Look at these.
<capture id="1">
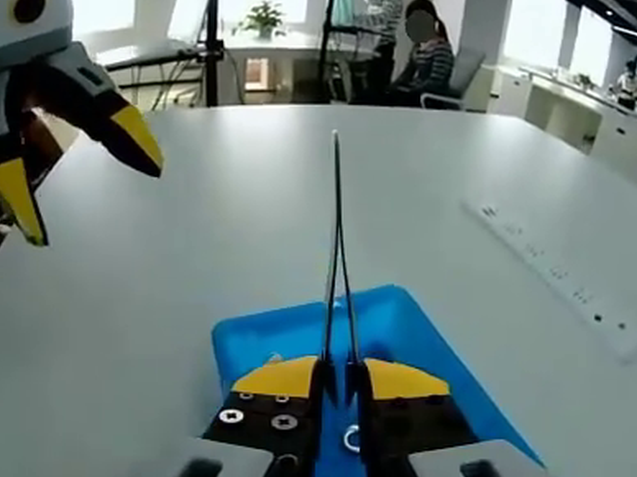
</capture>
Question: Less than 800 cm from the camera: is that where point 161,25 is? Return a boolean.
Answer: true

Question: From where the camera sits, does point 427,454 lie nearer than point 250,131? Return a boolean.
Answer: true

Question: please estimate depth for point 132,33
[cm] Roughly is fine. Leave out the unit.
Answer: 318

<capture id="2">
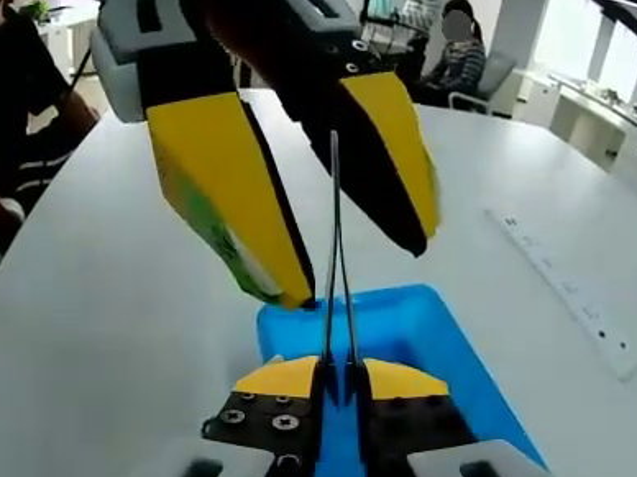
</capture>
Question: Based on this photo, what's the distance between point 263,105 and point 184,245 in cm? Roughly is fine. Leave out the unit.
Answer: 41

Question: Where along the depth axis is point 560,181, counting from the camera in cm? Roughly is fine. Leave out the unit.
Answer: 57

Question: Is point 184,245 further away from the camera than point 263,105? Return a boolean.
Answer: false

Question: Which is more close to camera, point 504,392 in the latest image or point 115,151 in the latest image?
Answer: point 504,392 in the latest image

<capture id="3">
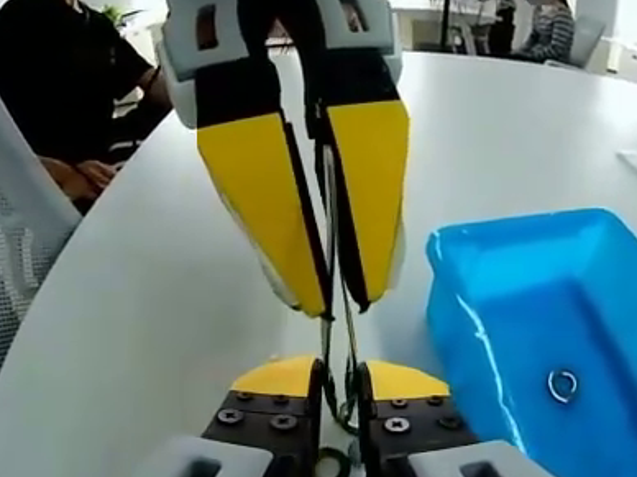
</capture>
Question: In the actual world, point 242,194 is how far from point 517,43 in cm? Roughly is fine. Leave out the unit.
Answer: 265

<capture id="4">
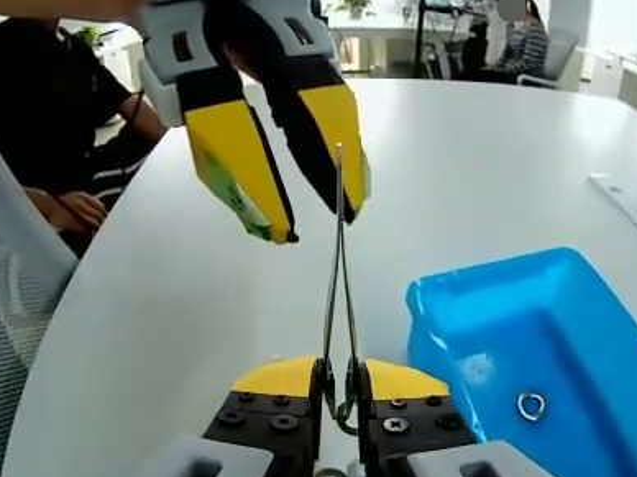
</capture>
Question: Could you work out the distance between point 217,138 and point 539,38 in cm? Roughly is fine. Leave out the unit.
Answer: 227

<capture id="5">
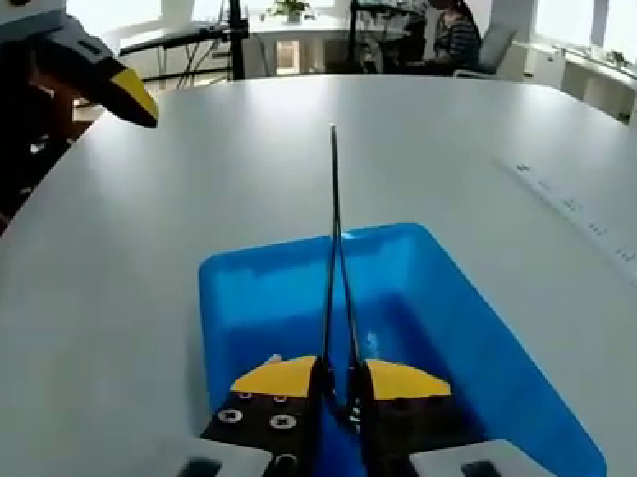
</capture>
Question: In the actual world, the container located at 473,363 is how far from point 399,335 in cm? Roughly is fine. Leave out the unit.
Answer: 5

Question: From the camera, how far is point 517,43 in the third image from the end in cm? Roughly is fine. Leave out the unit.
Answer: 186

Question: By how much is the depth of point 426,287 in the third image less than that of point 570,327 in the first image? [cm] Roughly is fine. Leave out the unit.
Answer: 6

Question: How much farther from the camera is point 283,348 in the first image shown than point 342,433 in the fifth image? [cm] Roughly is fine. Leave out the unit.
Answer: 6

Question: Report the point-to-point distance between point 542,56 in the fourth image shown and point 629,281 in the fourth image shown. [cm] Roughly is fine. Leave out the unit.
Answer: 208

